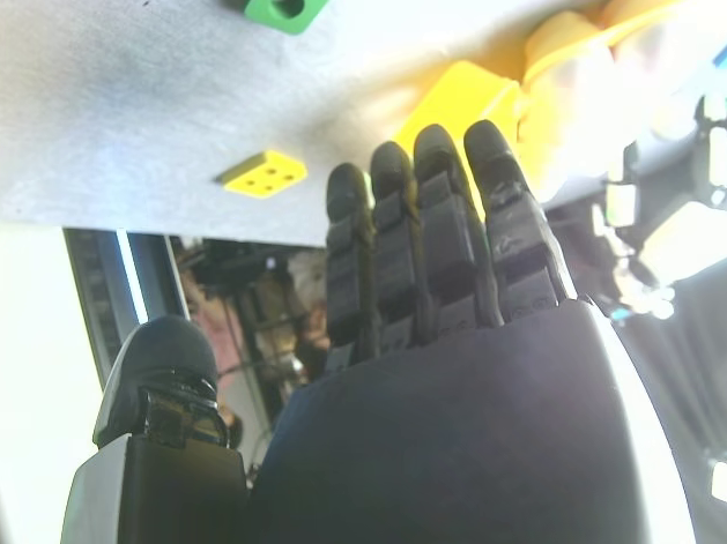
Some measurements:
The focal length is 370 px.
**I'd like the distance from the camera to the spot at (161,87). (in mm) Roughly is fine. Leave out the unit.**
163

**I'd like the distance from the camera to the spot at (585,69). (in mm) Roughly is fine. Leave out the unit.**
168

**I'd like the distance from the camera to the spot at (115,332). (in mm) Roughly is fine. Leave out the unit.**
442

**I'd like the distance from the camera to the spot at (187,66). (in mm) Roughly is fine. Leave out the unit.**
157

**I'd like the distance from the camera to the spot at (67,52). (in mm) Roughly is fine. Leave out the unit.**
135

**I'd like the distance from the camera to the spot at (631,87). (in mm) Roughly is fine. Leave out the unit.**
176

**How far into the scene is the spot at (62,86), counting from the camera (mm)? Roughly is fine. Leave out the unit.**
148

